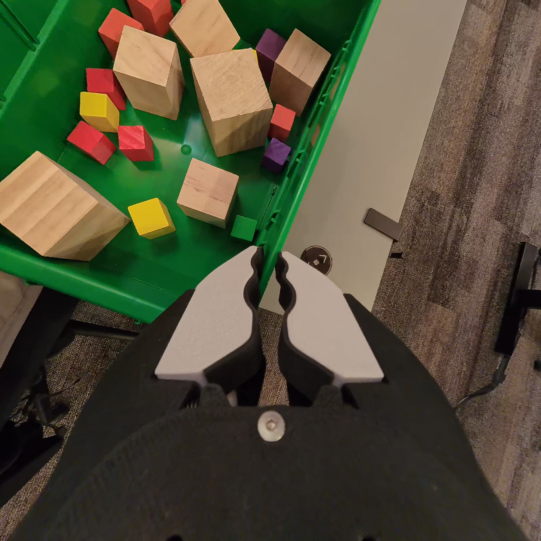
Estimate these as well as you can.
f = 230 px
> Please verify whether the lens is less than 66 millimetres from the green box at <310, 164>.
no
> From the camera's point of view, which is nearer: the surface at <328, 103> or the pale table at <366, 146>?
the surface at <328, 103>
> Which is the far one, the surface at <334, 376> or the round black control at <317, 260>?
the round black control at <317, 260>
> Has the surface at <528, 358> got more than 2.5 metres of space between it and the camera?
no
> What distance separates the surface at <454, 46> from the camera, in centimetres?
about 111.4 centimetres
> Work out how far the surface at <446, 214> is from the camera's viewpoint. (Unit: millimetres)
about 1076 millimetres
